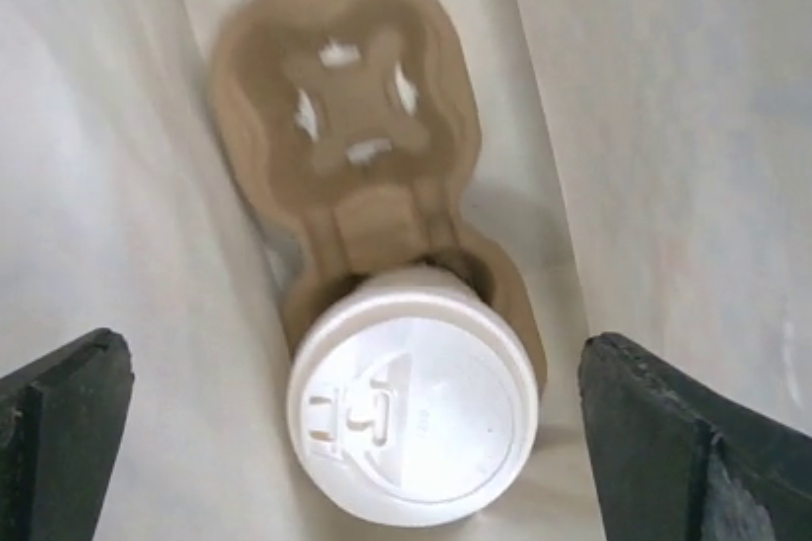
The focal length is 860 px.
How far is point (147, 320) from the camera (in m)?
0.24
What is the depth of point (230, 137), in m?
0.37
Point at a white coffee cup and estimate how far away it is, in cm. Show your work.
Location: (413, 386)
Opposite edges: (323, 316), (500, 493)
Apparent size = sqrt((500 - 323)^2 + (493 - 316)^2) = 250 px
Actual size: about 8.9 cm
Depth = focal length * actual size / apparent size = 860 * 8.9 / 250 = 30.6 cm
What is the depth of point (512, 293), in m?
0.38
